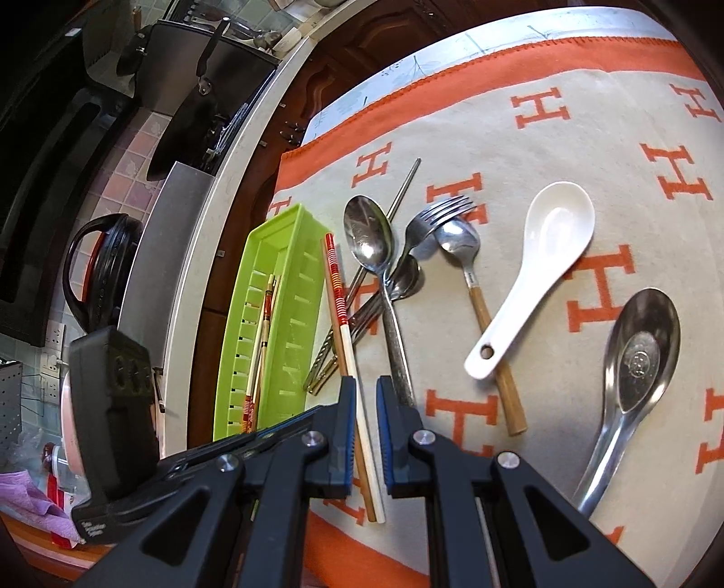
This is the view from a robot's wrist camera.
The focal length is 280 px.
### From the camera, how far is the surface at (386,209)? [centimetres] Roughly is fine. Tell me briefly.
22 cm.

### The surface at (397,333) and the surface at (187,263): which one is nearer to the camera? Tell me briefly.
The surface at (397,333).

### Give the depth of the surface at (440,157) relative to the camera. [centimetres] Roughly is fine. Answer in a sentence.
It's 19 cm away.

### Which is the far one, the surface at (288,460) or the surface at (311,406)? Answer in a sentence.
The surface at (311,406), it's more distant.

